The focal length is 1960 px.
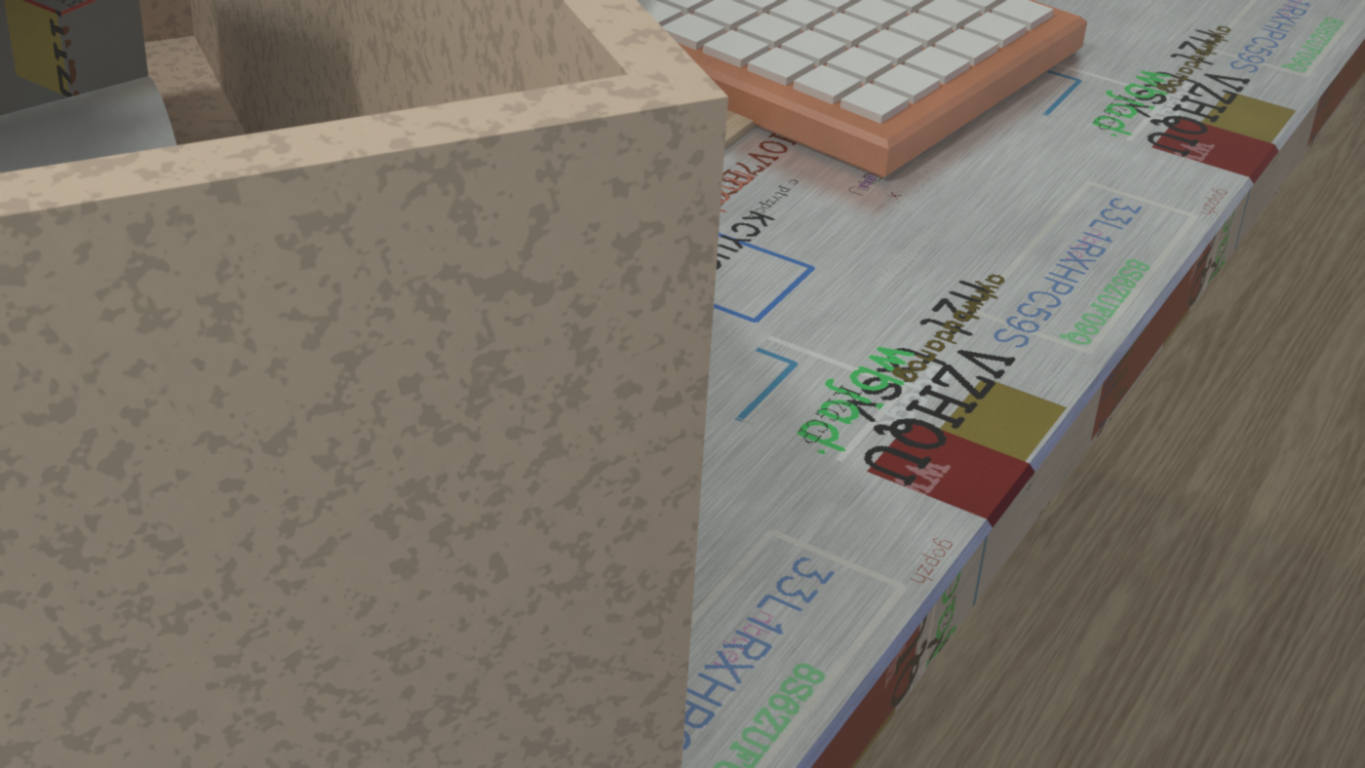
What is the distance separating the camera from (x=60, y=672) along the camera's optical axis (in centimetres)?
31.1

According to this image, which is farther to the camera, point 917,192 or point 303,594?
point 917,192

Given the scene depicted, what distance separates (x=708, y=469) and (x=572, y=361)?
0.19 metres

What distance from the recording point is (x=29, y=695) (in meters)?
0.31

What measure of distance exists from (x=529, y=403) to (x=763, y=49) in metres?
0.37

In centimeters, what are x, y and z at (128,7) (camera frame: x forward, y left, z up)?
(55.3, 15.6, 10.6)

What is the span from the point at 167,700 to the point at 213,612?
0.02 metres

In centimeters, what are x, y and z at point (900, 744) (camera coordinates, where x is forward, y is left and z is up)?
(149.5, -16.6, -27.5)

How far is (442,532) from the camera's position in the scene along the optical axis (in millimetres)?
328

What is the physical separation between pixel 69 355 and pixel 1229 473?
162.4 centimetres

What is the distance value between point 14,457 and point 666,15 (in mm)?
432

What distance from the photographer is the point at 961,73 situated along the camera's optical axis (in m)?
0.67

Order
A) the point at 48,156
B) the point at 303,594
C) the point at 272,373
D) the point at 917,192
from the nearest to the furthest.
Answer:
1. the point at 272,373
2. the point at 303,594
3. the point at 48,156
4. the point at 917,192

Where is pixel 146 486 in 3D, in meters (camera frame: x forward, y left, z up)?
(0.298, 0.081, -0.016)

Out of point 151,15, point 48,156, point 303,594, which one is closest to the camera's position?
point 303,594

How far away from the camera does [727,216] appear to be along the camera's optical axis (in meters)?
0.61

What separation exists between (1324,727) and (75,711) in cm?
137.2

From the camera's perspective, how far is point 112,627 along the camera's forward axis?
310 mm

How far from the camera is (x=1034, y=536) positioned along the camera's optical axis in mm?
1704

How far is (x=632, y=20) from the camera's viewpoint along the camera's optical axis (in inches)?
12.66

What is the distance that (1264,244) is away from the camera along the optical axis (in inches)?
83.65

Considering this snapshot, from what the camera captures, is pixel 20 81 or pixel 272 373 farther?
pixel 20 81

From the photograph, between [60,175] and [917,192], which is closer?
[60,175]
